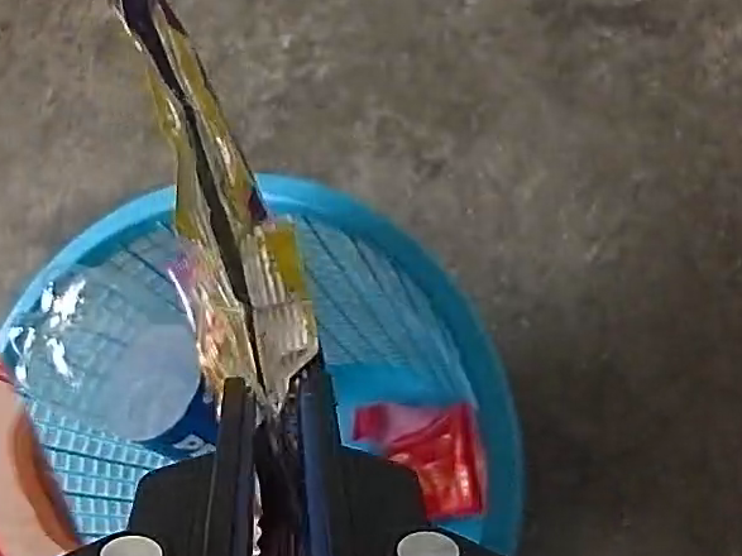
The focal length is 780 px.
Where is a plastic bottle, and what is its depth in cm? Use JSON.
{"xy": [99, 365], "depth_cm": 35.5}
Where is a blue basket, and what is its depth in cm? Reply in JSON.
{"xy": [372, 268], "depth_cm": 29.0}
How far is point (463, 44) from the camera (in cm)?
55.9
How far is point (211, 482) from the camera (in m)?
0.099
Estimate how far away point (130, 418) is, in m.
0.344
